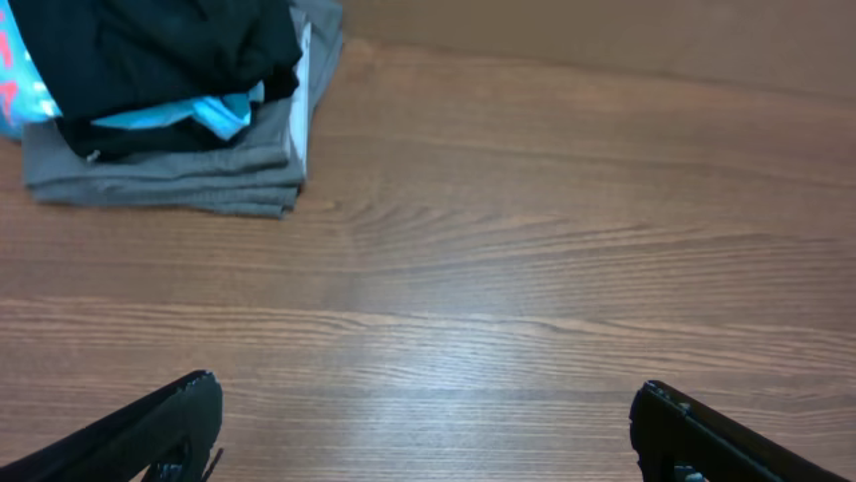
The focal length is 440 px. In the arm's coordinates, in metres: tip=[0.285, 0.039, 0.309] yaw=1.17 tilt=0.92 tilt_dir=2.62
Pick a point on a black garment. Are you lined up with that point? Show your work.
Black garment: pixel (129, 54)
Going straight down, the gripper lands at: (369, 437)
Gap right in the picture: about -0.212 m
Gap up in the picture: about 0.263 m
Picture right, in the arm's axes = (cos(yaw), sin(yaw)) = (cos(1.17), sin(1.17)) = (0.390, 0.921)
Picture up, in the arm's axes = (-sin(yaw), cos(yaw)) = (-0.921, 0.390)
Move = gap right * picture right + gap up * picture up = -0.212 * (0.390, 0.921) + 0.263 * (-0.921, 0.390) = (-0.325, -0.093) m
New position = tip + move = (0.285, 0.039) + (-0.325, -0.093) = (-0.040, -0.054) m
Length of the move = sqrt((-0.325)^2 + (-0.093)^2) = 0.338 m
Lined up (within 0.02 m)? 0.338 >= 0.02, so no
